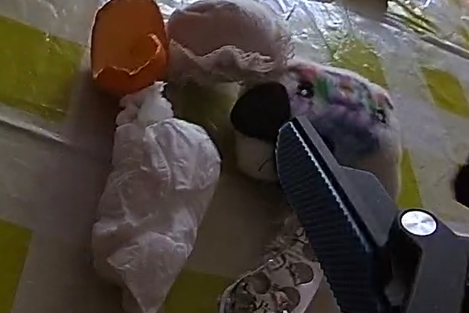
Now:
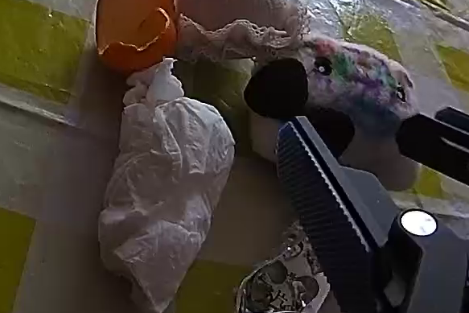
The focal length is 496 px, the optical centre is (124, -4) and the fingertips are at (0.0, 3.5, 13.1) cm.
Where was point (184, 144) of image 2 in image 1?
[172, 161]
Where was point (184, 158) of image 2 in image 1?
[171, 175]
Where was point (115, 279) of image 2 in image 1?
[107, 287]
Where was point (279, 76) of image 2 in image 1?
[263, 99]
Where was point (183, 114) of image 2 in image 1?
[172, 134]
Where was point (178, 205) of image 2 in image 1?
[166, 218]
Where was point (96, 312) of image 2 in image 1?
out of view
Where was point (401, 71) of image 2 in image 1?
[382, 94]
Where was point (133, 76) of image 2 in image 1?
[126, 97]
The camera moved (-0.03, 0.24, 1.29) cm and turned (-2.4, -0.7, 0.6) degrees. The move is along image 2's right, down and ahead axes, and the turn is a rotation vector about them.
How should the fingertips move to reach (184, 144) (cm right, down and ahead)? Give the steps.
In image 1: (172, 161)
Lens distortion: small
Corrected for the turn = (172, 161) rotated by (2.4, 0.7, -0.6) degrees = (179, 138)
Disparity in y = 138 − 144 = -6 px, too small to triangulate
Depth ≈ 15.9 cm
Right of the camera ≈ 2.0 cm
Down from the camera ≈ 4.9 cm
Offset = (right, down, depth) − fingertips = (2.0, 4.9, 15.9) − (0.0, 3.5, 13.1) = (2.0, 1.4, 2.8) cm
Between the fingers? no
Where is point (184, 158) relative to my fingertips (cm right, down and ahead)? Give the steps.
In image 1: (171, 175)
Lens distortion: small
Corrected for the turn = (171, 175) rotated by (2.4, 0.7, -0.6) degrees = (178, 152)
Disparity in x = 178 − 184 = -6 px, too small to triangulate
Depth ≈ 15.6 cm
Right of the camera ≈ 2.0 cm
Down from the camera ≈ 5.3 cm
Offset = (right, down, depth) − fingertips = (2.0, 5.3, 15.6) − (0.0, 3.5, 13.1) = (2.0, 1.8, 2.5) cm
Between the fingers? no
